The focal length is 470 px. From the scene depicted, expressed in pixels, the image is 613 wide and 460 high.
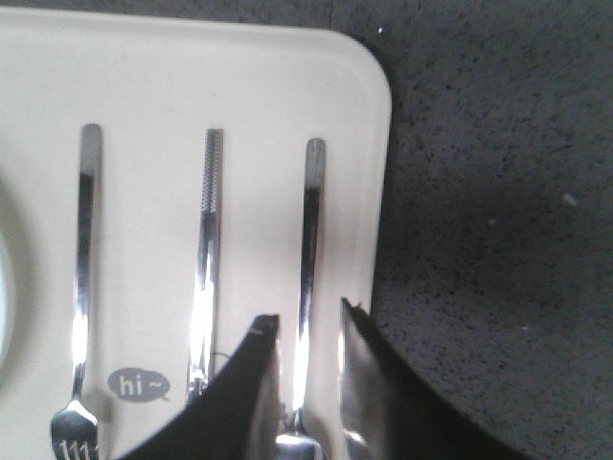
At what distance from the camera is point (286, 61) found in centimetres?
23.0

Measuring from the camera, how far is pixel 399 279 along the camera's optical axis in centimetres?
23.6

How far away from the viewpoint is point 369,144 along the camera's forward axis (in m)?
0.231

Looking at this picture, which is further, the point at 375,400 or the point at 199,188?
the point at 199,188

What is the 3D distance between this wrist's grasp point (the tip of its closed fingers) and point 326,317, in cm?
12.2

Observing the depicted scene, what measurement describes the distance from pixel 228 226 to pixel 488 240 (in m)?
0.129

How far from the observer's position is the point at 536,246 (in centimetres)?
23.2

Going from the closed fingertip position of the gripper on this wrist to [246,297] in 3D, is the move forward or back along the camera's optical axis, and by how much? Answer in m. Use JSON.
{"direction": "forward", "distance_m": 0.122}

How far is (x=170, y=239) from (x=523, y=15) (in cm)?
20.4

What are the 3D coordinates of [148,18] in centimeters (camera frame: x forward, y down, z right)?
(22.4, -9.4, -7.3)

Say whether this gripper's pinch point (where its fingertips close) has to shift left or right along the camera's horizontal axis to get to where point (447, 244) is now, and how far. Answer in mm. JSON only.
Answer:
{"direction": "right", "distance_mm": 68}

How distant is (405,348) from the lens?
9.35 inches

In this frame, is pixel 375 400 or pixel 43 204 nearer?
pixel 375 400

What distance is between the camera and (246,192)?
0.236m

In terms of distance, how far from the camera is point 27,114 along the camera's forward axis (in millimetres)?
238

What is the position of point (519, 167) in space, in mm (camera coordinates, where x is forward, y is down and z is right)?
(231, -25, 105)

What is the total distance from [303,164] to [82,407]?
0.161 metres

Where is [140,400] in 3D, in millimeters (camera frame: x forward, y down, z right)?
(243, 93, -84)

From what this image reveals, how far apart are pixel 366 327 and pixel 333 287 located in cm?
13.3

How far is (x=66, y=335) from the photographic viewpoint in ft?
0.796

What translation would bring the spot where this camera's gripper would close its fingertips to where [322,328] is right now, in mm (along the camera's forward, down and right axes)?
(121, 23, 6)

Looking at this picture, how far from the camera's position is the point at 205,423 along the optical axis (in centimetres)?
7.0

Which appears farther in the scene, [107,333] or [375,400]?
[107,333]

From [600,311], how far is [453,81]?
13.3 cm
